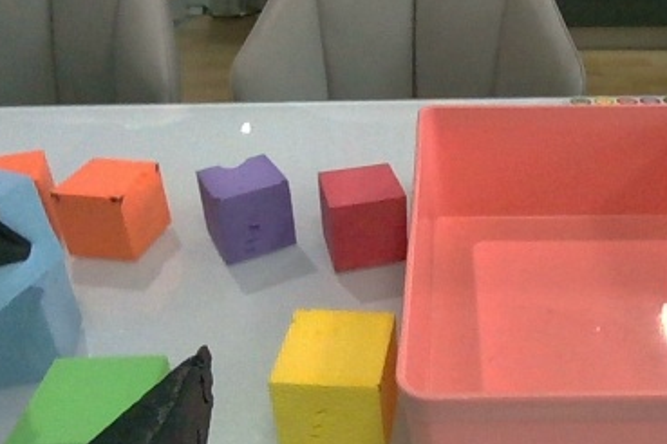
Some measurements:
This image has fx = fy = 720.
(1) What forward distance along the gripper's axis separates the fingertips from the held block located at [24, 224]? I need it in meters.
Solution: 0.278 m along the approach axis.
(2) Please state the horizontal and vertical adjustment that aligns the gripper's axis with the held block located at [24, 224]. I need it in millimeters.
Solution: It's 241 mm left and 150 mm down in the gripper's frame.
